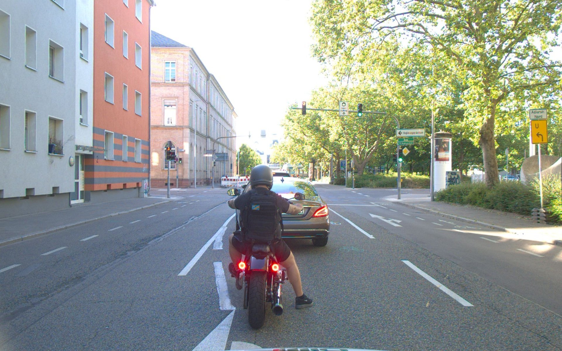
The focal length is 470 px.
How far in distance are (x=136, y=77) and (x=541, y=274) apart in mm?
25369

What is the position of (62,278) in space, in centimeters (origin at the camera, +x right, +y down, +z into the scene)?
(-345, 156, 731)

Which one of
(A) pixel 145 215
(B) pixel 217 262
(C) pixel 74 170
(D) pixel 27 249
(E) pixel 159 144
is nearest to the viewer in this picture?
(B) pixel 217 262

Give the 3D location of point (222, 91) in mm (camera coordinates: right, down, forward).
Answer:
(-9609, -11705, 71865)

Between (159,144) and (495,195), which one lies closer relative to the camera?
(495,195)

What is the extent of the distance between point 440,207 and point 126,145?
17191mm

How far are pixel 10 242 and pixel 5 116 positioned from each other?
5754 mm

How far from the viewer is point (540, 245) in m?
11.0

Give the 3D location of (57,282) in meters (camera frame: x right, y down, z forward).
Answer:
(-3.38, 1.54, 6.99)

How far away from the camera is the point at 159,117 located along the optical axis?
48.1m

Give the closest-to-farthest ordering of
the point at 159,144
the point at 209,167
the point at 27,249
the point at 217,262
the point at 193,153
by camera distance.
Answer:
1. the point at 217,262
2. the point at 27,249
3. the point at 159,144
4. the point at 193,153
5. the point at 209,167

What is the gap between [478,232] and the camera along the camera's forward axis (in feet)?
43.5

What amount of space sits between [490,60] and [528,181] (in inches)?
178

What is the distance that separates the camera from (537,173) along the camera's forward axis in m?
17.8

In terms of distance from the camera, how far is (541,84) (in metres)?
20.6

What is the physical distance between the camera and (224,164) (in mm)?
77351

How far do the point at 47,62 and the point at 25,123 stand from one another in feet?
8.82

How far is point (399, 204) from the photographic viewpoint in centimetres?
2556

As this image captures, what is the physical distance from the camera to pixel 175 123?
159ft

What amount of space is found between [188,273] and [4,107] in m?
10.9

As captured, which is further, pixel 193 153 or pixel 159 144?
pixel 193 153

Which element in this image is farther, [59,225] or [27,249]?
[59,225]

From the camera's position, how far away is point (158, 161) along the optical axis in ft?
158
